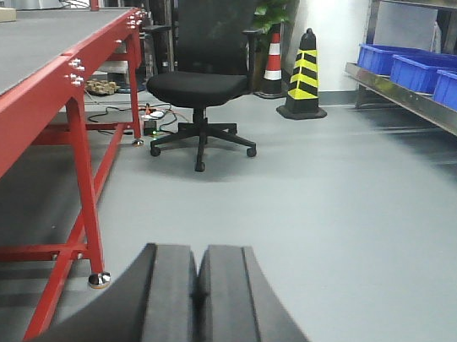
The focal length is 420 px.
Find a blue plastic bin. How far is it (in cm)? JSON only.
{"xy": [451, 92], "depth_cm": 206.0}
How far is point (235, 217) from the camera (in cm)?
185.4
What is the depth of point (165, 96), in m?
2.176
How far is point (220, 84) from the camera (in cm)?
216.2
